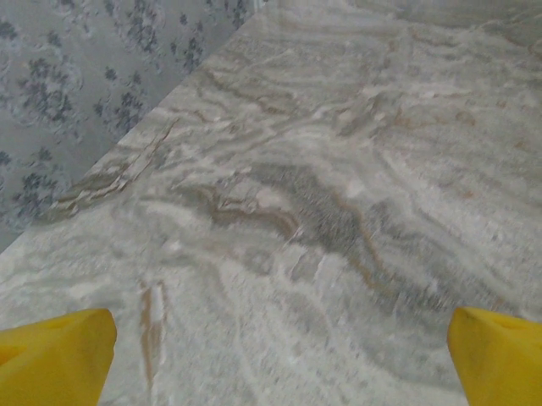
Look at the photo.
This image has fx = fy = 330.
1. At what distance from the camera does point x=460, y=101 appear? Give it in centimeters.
Depth: 25.3 cm.
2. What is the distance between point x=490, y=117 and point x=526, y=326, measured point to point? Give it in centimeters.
About 21.2 cm.
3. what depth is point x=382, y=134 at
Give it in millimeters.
Somewhere near 237 mm.
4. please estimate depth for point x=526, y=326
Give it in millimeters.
Maybe 77 mm.
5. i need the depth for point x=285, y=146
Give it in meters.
That's 0.237 m.
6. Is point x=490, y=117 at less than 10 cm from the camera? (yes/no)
No
